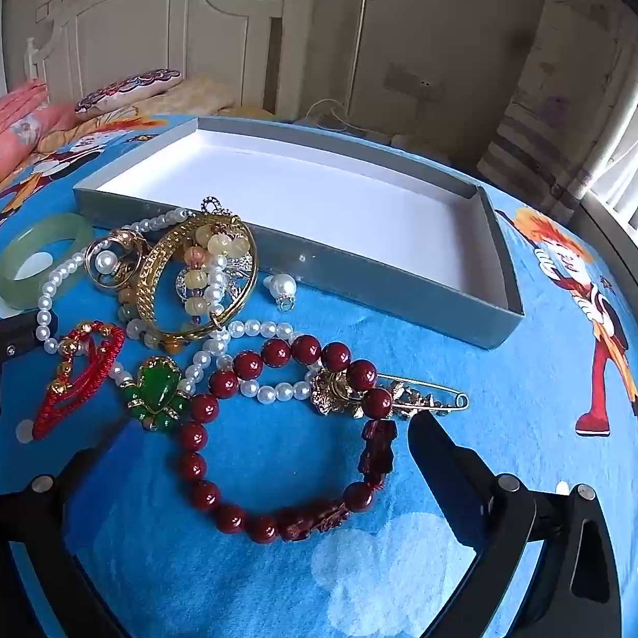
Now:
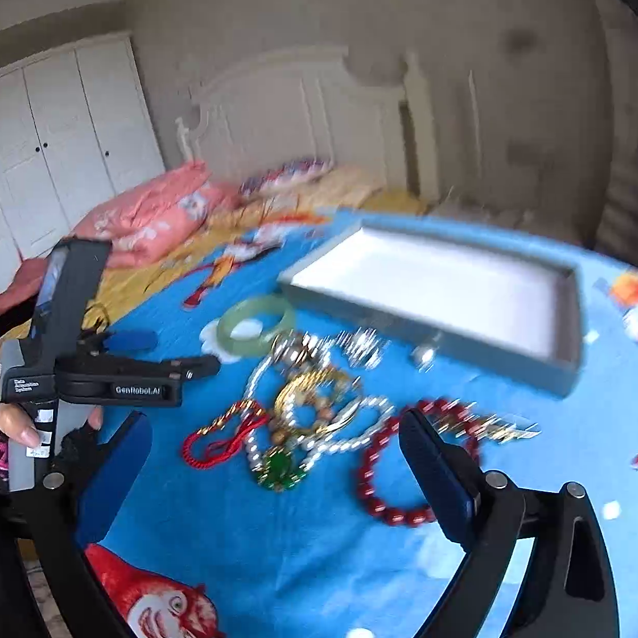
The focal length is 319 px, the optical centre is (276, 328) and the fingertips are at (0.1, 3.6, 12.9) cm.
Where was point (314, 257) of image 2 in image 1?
[129, 160]
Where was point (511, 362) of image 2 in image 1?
[416, 299]
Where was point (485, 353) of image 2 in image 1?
[376, 285]
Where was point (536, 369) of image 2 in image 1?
[455, 311]
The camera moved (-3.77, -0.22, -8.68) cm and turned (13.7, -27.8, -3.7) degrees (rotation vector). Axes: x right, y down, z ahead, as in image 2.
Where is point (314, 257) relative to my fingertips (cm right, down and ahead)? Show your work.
Match in image 1: (129, 160)
Lens distortion: too large to triangulate
Estimated depth ≈ 36.2 cm
Right of the camera ≈ 4.4 cm
Down from the camera ≈ -8.3 cm
Offset = (right, down, depth) - fingertips = (4.4, -8.3, 36.2) - (0.1, 3.6, 12.9) = (4.3, -11.9, 23.3) cm
Would the fingertips close on that exact spot? no
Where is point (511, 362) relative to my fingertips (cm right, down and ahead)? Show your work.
Match in image 1: (416, 299)
Lens distortion: too large to triangulate
Estimated depth ≈ 18.7 cm
Right of the camera ≈ 17.3 cm
Down from the camera ≈ 2.5 cm
Offset = (right, down, depth) - fingertips = (17.3, 2.5, 18.7) - (0.1, 3.6, 12.9) = (17.2, -1.1, 5.8) cm
Would the fingertips close on that exact spot? no
